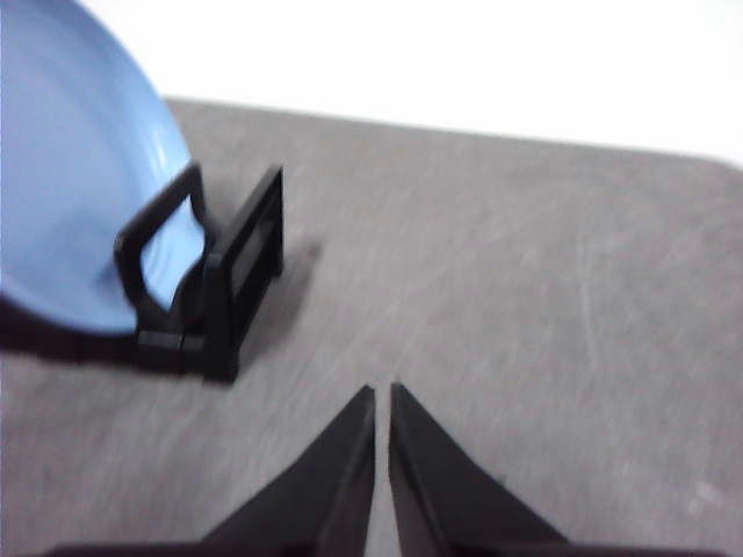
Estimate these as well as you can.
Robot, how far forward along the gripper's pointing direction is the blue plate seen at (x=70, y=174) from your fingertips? ~19.7 centimeters
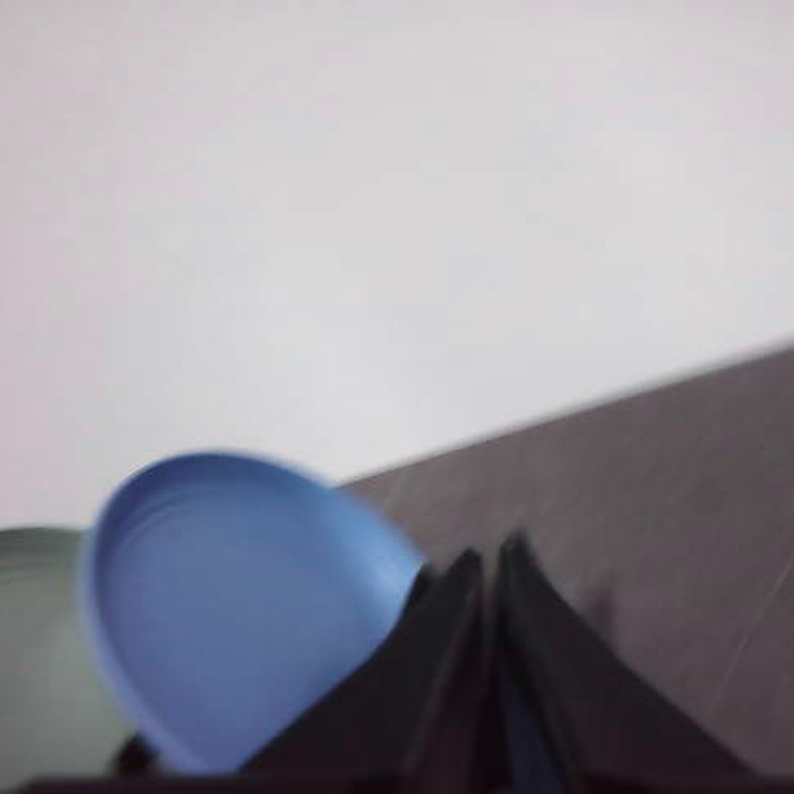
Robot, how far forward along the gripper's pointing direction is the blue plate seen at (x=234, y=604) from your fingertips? ~18.6 centimeters
